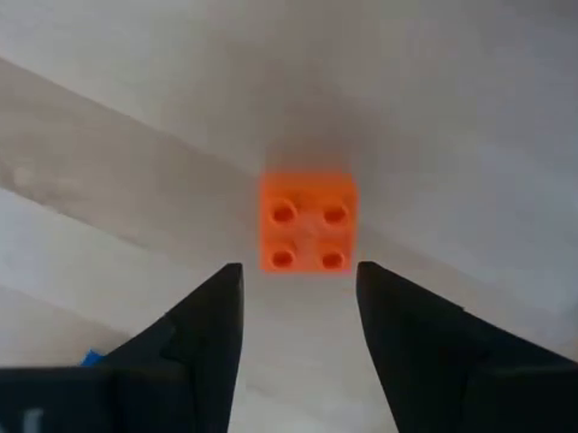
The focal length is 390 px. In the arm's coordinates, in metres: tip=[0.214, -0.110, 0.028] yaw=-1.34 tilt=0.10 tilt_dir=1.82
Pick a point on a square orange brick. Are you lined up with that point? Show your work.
Square orange brick: at (306, 225)
Going straight down, the gripper lands at: (300, 244)
Gap right in the picture ≈ 0.002 m
Gap up in the picture ≈ 0.007 m
Picture right, in the arm's axes = (cos(yaw), sin(yaw)) = (cos(-1.34), sin(-1.34)) = (0.229, -0.973)
Picture up, in the arm's axes = (-sin(yaw), cos(yaw)) = (0.973, 0.229)
Move = gap right × picture right + gap up × picture up = 0.002 × (0.229, -0.973) + 0.007 × (0.973, 0.229) = (0.007, 0.000) m
Goal = tip + move = (0.214, -0.110) + (0.007, 0.000) = (0.221, -0.110) m
Distance to move = √(0.007² + 0.000²) = 0.007 m
Lined up (within 0.02 m)? 0.007 < 0.02, so yes
